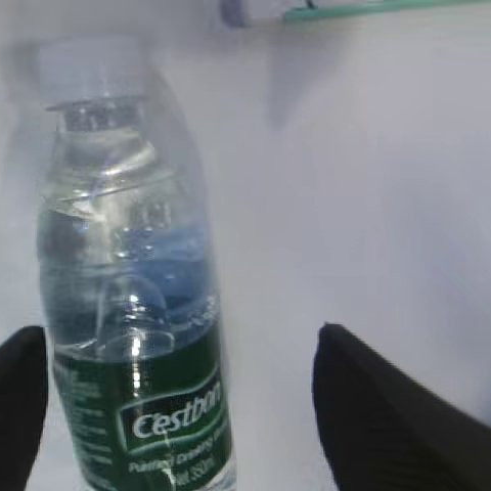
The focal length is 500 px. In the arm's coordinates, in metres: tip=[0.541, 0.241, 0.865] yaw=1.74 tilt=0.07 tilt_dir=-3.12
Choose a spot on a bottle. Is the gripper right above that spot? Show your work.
Bottle: at (131, 297)
Where the gripper would land: (178, 288)
Gap right in the picture ≈ -0.015 m
Gap up in the picture ≈ 0.000 m
Picture right, in the arm's axes = (cos(yaw), sin(yaw)) = (cos(1.74), sin(1.74)) = (-0.168, 0.986)
Picture up, in the arm's axes = (-sin(yaw), cos(yaw)) = (-0.986, -0.168)
Move = gap right × picture right + gap up × picture up = -0.015 × (-0.168, 0.986) + 0.000 × (-0.986, -0.168) = (0.003, -0.015) m
New position = tip + move = (0.541, 0.241) + (0.003, -0.015) = (0.544, 0.226) m
Length of the move = √(0.003² + (-0.015)²) = 0.015 m
Lined up (within 0.02 m)? 0.015 < 0.02, so yes
